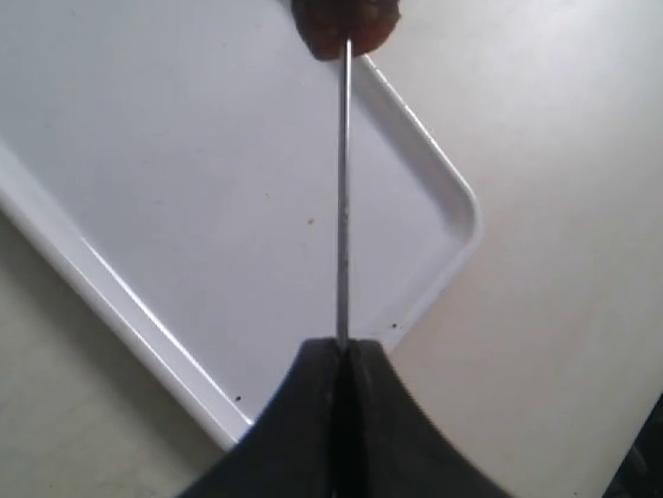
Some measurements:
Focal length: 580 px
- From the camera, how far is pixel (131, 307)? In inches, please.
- ~10.0 inches.
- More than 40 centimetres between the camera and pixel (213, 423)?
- No.
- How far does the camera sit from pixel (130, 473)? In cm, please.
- ~24.8 centimetres.
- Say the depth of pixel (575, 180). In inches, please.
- ~15.4 inches.
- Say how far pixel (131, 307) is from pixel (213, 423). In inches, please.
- ~2.4 inches.
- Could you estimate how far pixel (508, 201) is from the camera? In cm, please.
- ~36.4 centimetres.
